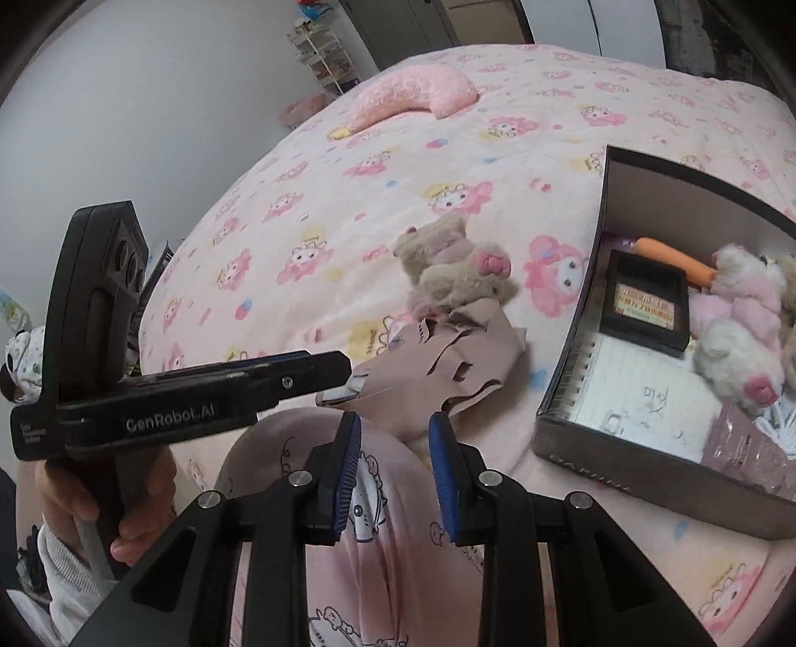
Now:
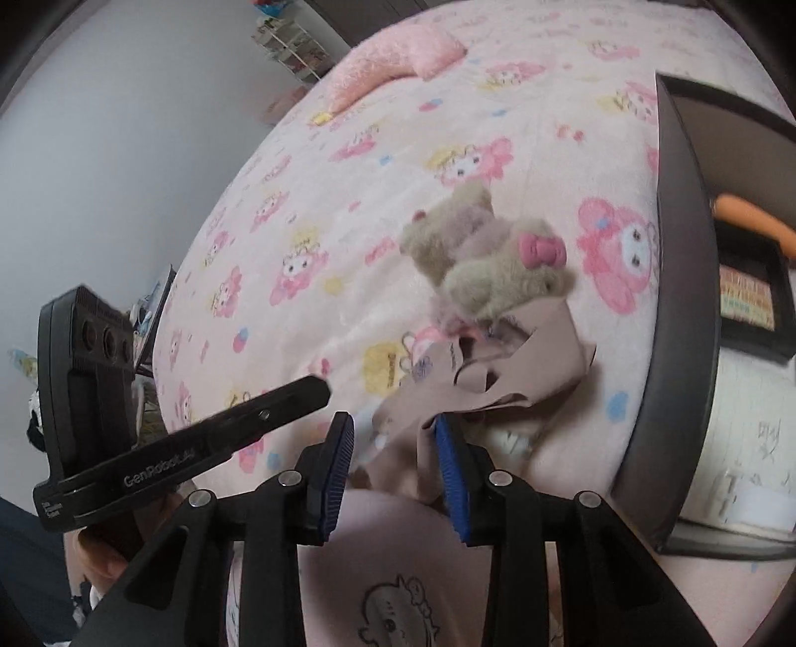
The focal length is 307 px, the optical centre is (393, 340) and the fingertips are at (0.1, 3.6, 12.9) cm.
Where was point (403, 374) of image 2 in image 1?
[380, 346]
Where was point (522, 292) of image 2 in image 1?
[473, 289]
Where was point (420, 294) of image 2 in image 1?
[402, 288]
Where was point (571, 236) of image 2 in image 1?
[521, 260]
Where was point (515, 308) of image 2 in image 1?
[468, 303]
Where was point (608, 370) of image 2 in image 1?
[534, 354]
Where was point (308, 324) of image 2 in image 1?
[308, 301]
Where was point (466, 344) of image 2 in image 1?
[431, 325]
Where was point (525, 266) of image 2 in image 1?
[479, 272]
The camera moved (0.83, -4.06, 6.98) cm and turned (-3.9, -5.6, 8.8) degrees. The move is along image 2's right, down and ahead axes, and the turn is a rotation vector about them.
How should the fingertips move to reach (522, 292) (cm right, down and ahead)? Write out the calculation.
In image 1: (473, 289)
Lens distortion: small
With the camera's turn undone = (473, 289) rotated by (3.9, 5.6, -8.8) degrees = (496, 251)
Shift in y = 251 − 292 = -41 px
Pixels from centre = 251 − 340 = -89 px
Depth = (focal length × move down − pixels from centre × move ahead) ÷ shift = (307 × (-4.06) − (-89) × 6.98) ÷ (-41) = (-1246.42 − (-621.22)) ÷ (-41) = -625.2 ÷ (-41) = 15.2 cm
Right of the camera ≈ 6.9 cm
Down from the camera ≈ -2.5 cm
Offset = (right, down, depth) − fingertips = (6.9, -2.5, 15.2) − (0.1, 3.6, 12.9) = (6.8, -6.1, 2.3) cm
Between the fingers? no
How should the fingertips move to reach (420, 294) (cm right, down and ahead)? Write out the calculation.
In image 1: (402, 288)
Lens distortion: small
With the camera's turn undone = (402, 288) rotated by (3.9, 5.6, -8.8) degrees = (423, 263)
Shift in y = 263 − 294 = -31 px
Pixels from centre = 263 − 340 = -77 px
Depth = (focal length × move down − pixels from centre × move ahead) ÷ shift = (307 × (-4.06) − (-77) × 6.98) ÷ (-31) = (-1246.42 − (-537.46)) ÷ (-31) = -708.96 ÷ (-31) = 22.9 cm
Right of the camera = (x − centre x) × depth ÷ focal length = (420 − 393) × 22.9 ÷ 307 = 2.0 cm
Down from the camera = (y − centre y) × depth ÷ focal length = (294 − 340) × 22.9 ÷ 307 = -3.4 cm
Offset = (right, down, depth) − fingertips = (2.0, -3.4, 22.9) − (0.1, 3.6, 12.9) = (1.9, -7.0, 10.0) cm
Between the fingers? no
